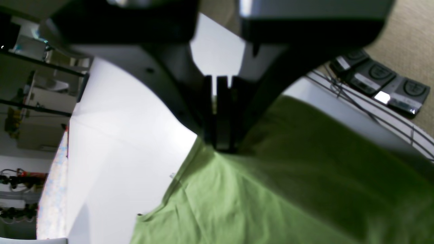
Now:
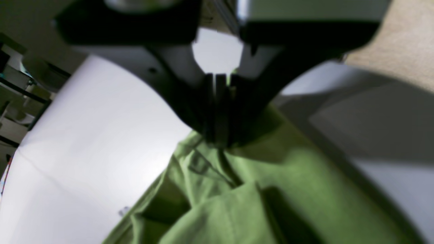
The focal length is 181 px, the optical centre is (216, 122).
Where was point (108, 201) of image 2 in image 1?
[174, 156]
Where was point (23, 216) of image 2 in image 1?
[107, 169]
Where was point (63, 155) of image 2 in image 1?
[126, 125]
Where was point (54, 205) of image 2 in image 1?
[135, 159]
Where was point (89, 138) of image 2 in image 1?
[143, 113]
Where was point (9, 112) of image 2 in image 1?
[37, 81]
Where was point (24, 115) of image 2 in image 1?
[54, 82]
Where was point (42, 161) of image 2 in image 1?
[107, 129]
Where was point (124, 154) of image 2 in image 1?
[175, 127]
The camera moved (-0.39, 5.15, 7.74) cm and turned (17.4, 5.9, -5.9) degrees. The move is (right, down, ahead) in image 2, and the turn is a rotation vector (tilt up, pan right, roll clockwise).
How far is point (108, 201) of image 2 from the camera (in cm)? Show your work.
Same point in image 1: (174, 156)
Lens distortion: small
Corrected for the turn = (174, 156) rotated by (-17.4, -5.9, 5.9) degrees = (141, 214)
Parallax in x = 141 - 108 = 33 px
Pixels from centre = 141 - 216 = -75 px
Depth = (focal length × move right - pixels from centre × move ahead) / parallax = (181 × (-0.39) - (-75) × 7.74) / 33 = (-70.59 - (-580.5)) / 33 = 509.91 / 33 = 15.5 cm
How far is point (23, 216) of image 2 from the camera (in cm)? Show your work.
Same point in image 1: (107, 169)
Lens distortion: too large to triangulate
Depth ≈ 29.2 cm
